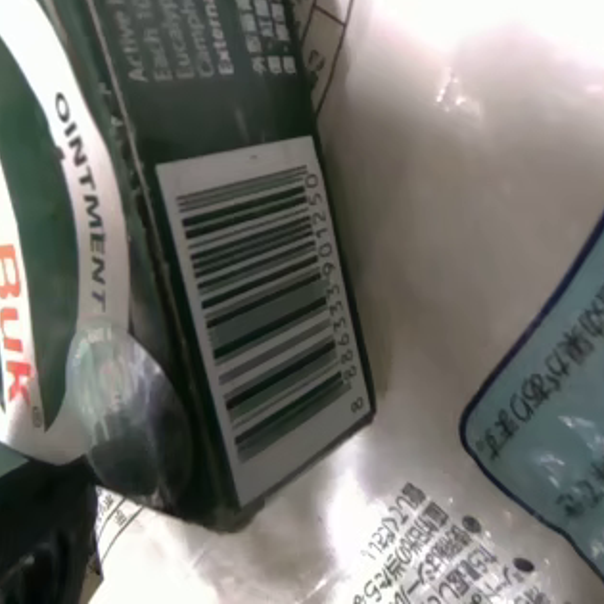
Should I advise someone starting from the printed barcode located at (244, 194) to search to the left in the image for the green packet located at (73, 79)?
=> Yes
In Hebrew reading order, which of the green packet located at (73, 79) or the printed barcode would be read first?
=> The printed barcode
